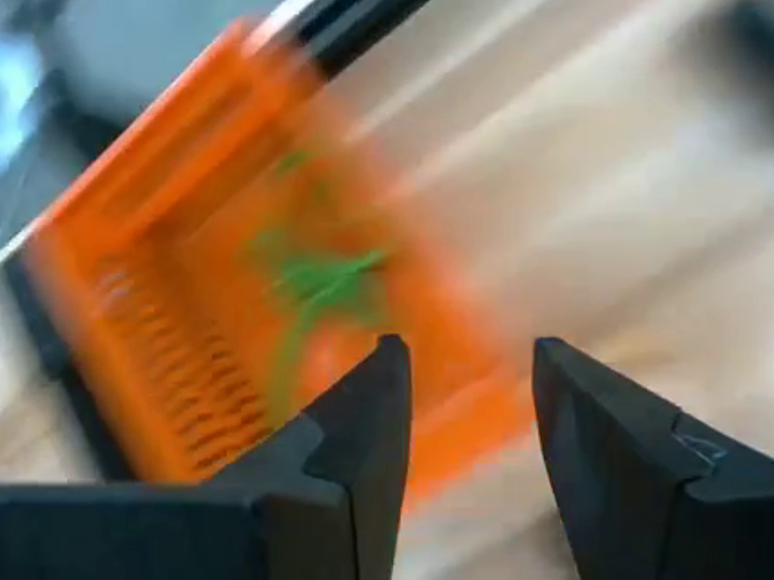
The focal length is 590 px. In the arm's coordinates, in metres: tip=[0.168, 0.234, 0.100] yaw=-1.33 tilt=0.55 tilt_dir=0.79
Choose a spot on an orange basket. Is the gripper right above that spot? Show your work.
Orange basket: pixel (231, 169)
Where the gripper would land: (541, 345)
Gap right in the image ≈ -0.117 m
Gap up in the image ≈ 0.069 m
Image right, in the arm's axes = (cos(yaw), sin(yaw)) = (cos(-1.33), sin(-1.33)) = (0.238, -0.971)
Image up, in the arm's axes = (-sin(yaw), cos(yaw)) = (0.971, 0.238)
Move = gap right · image right + gap up · image up = -0.117 · (0.238, -0.971) + 0.069 · (0.971, 0.238) = (0.039, 0.130) m
New position = tip + move = (0.168, 0.234) + (0.039, 0.130) = (0.207, 0.364) m
Distance to move = √(0.039² + 0.130²) = 0.136 m
Lined up (within 0.02 m)? 0.136 ≥ 0.02, so no
